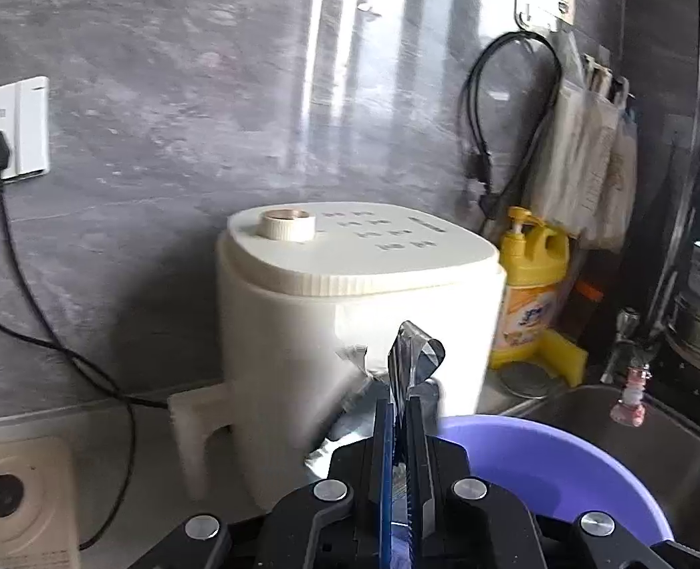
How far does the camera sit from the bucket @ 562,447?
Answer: Approx. 22.5 centimetres
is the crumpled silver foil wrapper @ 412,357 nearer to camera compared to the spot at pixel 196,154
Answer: Yep
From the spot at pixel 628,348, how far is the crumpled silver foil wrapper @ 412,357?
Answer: Approx. 55.5 centimetres
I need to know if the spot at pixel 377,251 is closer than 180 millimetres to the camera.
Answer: Nope
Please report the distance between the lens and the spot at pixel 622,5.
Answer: Approx. 52.9 centimetres
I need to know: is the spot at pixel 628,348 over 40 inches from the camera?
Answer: Nope
